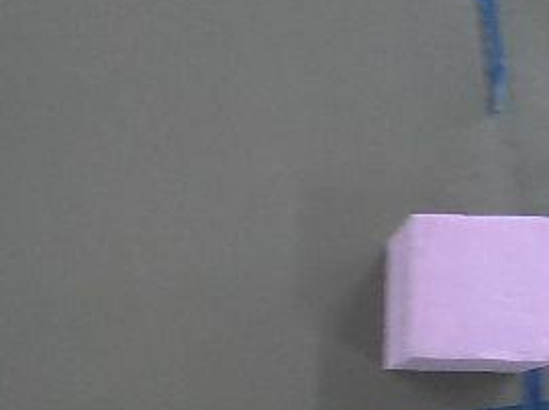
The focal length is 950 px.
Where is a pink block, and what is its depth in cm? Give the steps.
Location: (474, 282)
Opposite edges: (473, 369), (476, 216)
Apparent size = sqrt((476 - 473)**2 + (369 - 216)**2) = 153 px
Actual size ~ 5.8 cm
Distance = focal length * actual size / apparent size = 950 * 5.8 / 153 = 36.0 cm
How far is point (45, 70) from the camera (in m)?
0.413
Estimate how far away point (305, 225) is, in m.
0.419
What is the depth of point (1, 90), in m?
0.410
